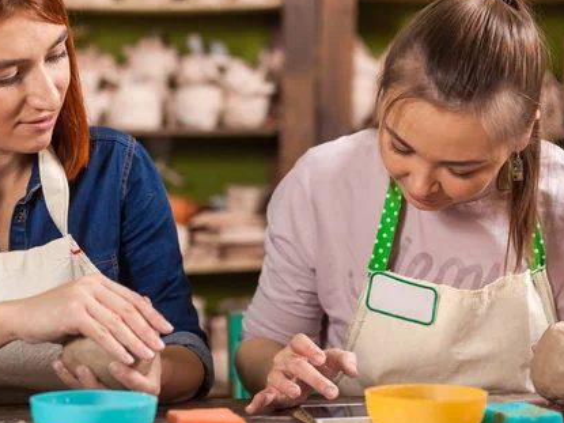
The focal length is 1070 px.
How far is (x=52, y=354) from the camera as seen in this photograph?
1707mm

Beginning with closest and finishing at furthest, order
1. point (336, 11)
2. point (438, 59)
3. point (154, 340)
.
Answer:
point (154, 340), point (438, 59), point (336, 11)

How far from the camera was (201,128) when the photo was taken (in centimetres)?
364

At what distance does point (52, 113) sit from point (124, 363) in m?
0.49

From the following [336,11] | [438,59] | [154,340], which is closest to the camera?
[154,340]

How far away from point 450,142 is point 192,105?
2163mm

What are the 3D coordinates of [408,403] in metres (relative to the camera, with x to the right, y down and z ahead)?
(0.14, 0.21, 1.18)

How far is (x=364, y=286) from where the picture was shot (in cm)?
179

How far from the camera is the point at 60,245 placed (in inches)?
68.2

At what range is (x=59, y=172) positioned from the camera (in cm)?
177

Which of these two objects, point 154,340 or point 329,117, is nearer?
point 154,340

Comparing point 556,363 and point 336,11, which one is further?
point 336,11

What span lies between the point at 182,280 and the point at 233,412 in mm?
481

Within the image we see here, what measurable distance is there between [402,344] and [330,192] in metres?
0.29

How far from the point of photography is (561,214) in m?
1.80

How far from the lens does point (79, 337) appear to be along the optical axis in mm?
1356

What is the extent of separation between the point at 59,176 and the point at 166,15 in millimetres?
2176

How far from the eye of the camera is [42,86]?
5.30ft

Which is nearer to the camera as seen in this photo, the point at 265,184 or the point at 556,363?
the point at 556,363

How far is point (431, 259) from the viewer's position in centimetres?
180

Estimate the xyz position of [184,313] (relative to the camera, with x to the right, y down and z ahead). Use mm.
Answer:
(-161, 168, 1764)

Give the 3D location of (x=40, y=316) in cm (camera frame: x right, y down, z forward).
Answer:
(-31, 13, 137)

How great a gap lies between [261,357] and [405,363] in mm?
233
